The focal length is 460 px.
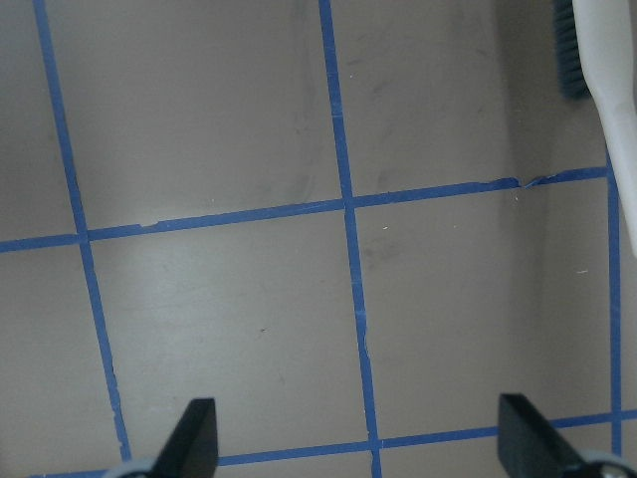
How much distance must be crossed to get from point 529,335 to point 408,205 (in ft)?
0.559

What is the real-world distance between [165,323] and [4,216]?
0.175m

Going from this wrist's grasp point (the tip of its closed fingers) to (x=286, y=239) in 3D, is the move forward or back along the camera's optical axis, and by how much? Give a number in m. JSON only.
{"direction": "forward", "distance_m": 0.263}

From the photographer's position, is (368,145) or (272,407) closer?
(368,145)

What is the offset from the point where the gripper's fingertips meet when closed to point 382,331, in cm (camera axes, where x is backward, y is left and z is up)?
(-27.7, -4.4, -3.0)

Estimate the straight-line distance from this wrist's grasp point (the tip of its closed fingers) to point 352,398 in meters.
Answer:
0.304

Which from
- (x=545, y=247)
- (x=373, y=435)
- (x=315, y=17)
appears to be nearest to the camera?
(x=315, y=17)

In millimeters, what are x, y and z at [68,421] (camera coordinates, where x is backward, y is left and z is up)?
(-452, 253, -183)

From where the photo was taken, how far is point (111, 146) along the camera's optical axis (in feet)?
1.341

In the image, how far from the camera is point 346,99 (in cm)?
40.2

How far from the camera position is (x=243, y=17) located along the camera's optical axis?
391 mm

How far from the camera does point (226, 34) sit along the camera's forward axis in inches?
15.49

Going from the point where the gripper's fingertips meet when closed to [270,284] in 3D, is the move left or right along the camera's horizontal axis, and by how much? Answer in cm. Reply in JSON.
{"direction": "left", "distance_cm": 6.1}

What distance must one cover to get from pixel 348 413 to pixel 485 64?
1.136 ft

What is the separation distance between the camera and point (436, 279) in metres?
0.428

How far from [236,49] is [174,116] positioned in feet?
0.259

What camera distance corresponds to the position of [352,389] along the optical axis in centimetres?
44.6

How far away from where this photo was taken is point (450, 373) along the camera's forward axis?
443 millimetres

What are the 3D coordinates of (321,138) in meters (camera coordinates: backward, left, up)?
(-0.408, 0.002, 0.086)

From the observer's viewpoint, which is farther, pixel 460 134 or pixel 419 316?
pixel 419 316

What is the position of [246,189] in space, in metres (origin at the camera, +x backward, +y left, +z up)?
(-0.415, 0.070, 0.042)

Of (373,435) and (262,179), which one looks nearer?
(262,179)

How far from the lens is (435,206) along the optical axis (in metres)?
0.417

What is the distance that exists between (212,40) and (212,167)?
0.355 feet

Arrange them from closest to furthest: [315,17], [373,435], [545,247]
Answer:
[315,17] → [545,247] → [373,435]

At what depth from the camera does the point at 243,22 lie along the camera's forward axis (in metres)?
0.392

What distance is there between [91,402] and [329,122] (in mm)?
354
